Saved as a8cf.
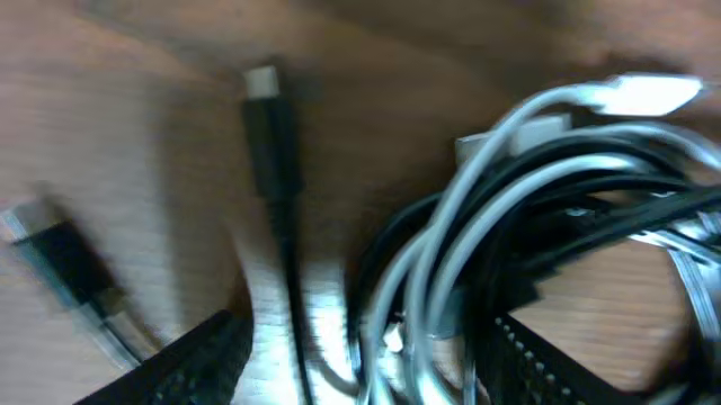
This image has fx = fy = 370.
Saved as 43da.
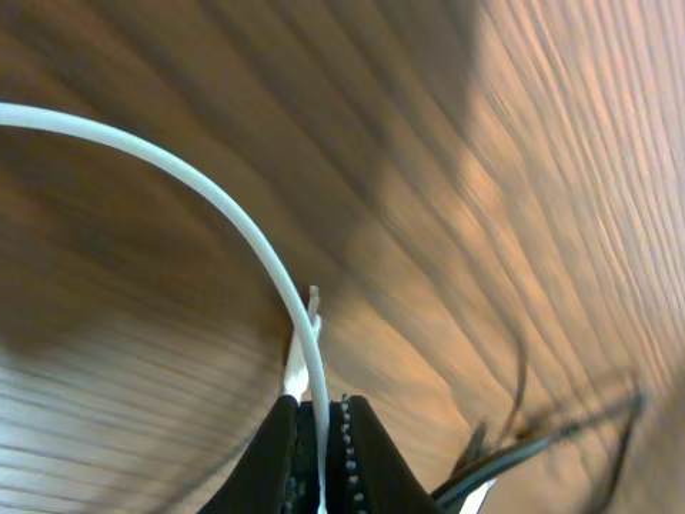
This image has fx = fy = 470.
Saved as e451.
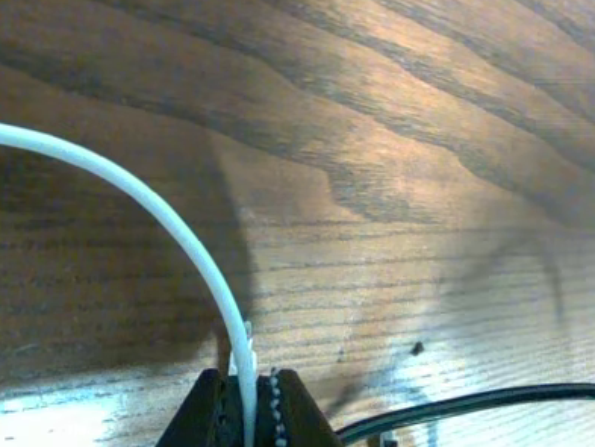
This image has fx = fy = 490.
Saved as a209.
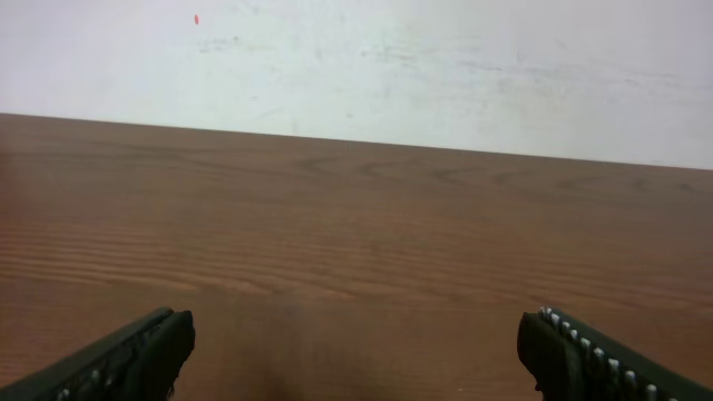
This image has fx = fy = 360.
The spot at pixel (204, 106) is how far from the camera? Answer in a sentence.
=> The range from the camera to the spot at pixel (204, 106) is 582 millimeters.
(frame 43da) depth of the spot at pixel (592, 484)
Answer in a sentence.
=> The camera sees the spot at pixel (592, 484) at a depth of 295 millimeters.
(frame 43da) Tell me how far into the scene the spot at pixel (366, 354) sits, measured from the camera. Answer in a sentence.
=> The distance from the camera to the spot at pixel (366, 354) is 130 millimeters.
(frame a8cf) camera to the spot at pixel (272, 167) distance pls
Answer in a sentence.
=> Measured from the camera, the spot at pixel (272, 167) is 82 millimeters away.
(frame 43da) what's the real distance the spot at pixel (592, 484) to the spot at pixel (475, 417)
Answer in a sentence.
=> Going straight from the spot at pixel (592, 484) to the spot at pixel (475, 417) covers 177 millimeters.
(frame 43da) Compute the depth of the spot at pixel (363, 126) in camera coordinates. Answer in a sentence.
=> The spot at pixel (363, 126) has a depth from the camera of 102 millimeters.
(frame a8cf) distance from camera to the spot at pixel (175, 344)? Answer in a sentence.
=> Relative to the camera, the spot at pixel (175, 344) sits at a depth of 73 millimeters.
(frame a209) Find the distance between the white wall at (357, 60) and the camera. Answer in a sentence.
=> Judging by eye, the white wall at (357, 60) is 549 millimeters from the camera.
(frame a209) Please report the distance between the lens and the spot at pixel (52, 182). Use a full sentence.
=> The camera's distance to the spot at pixel (52, 182) comes out to 429 millimeters.
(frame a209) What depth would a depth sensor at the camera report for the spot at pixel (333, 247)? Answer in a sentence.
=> From where the picture was taken, the spot at pixel (333, 247) is about 376 millimeters away.
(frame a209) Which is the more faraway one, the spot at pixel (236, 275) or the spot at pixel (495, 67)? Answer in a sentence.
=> Of the spot at pixel (236, 275) and the spot at pixel (495, 67), the one farther from the camera is the spot at pixel (495, 67).
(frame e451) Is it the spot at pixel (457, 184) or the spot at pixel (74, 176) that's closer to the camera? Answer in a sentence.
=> Between the spot at pixel (457, 184) and the spot at pixel (74, 176), the lens is nearest to the spot at pixel (74, 176).
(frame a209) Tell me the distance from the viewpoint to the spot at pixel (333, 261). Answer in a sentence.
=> The estimated depth of the spot at pixel (333, 261) from the camera is 359 millimeters.
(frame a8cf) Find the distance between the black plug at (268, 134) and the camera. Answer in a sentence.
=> Relative to the camera, the black plug at (268, 134) sits at a depth of 80 millimeters.
